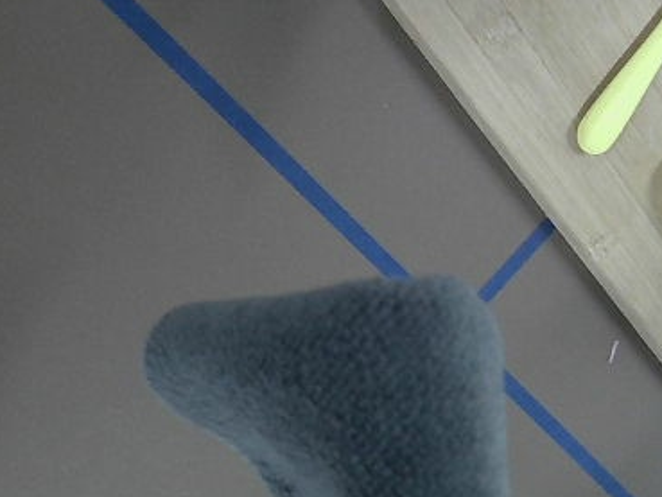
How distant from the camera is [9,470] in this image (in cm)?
41.4

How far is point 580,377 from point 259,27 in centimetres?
27.5

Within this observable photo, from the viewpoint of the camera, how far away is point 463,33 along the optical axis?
0.405 meters

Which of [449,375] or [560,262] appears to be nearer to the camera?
[449,375]

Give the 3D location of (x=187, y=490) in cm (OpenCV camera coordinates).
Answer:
(-7.5, 12.7, 44.1)

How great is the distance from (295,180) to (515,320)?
0.506ft

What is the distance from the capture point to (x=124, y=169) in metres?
0.394

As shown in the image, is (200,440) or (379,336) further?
(200,440)

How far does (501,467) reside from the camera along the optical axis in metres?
0.124

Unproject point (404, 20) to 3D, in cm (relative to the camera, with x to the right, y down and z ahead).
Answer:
(3.5, -10.7, 40.0)

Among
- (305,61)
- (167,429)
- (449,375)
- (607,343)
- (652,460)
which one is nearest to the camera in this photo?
(449,375)

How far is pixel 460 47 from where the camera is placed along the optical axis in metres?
0.407

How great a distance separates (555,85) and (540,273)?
10.7 cm

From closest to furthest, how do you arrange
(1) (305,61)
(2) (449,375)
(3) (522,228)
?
1. (2) (449,375)
2. (1) (305,61)
3. (3) (522,228)

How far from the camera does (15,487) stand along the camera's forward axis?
416mm

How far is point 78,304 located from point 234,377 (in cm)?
28.4

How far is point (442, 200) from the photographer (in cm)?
44.0

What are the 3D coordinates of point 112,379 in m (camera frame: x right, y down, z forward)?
(-0.106, 0.064, 0.417)

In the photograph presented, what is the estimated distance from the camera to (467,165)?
1.443 ft

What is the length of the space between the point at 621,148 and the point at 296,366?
364mm

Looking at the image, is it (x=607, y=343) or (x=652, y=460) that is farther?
(x=652, y=460)

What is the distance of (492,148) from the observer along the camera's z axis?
44.2 cm

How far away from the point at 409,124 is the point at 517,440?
0.205 metres
